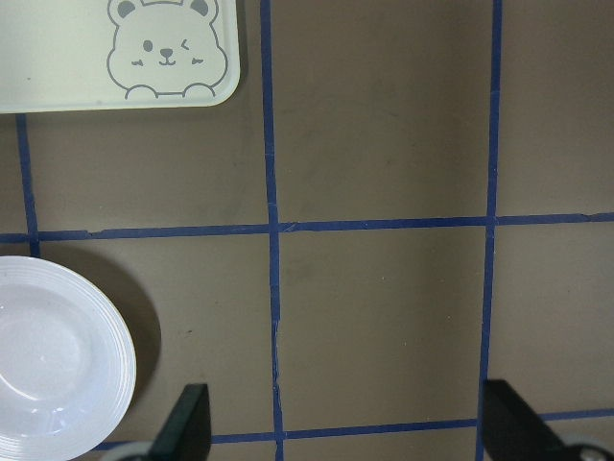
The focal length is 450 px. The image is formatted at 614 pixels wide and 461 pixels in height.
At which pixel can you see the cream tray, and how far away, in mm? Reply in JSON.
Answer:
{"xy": [59, 57], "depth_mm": 431}

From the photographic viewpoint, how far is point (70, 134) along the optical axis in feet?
1.461

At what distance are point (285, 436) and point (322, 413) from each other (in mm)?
51

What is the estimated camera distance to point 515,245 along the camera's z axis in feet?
1.634

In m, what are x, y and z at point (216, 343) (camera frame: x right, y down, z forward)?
(-0.102, 0.124, 0.491)

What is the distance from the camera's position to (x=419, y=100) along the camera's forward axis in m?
0.465

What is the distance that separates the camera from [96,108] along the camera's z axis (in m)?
0.438

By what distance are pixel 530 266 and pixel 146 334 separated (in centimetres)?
43.2

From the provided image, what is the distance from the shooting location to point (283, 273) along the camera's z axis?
1.587ft

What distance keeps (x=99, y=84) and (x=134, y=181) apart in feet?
0.325

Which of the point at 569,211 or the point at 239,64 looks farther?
the point at 569,211

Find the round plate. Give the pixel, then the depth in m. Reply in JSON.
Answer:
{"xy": [49, 376], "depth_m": 0.477}

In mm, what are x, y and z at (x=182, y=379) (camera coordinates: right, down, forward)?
(-140, 165, 495)

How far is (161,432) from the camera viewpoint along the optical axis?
4.61 inches

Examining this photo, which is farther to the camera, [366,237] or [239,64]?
[366,237]

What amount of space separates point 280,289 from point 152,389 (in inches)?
7.14

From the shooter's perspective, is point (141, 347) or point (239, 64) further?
point (141, 347)

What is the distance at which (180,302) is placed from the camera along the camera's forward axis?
1.577ft

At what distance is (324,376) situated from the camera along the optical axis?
506 millimetres
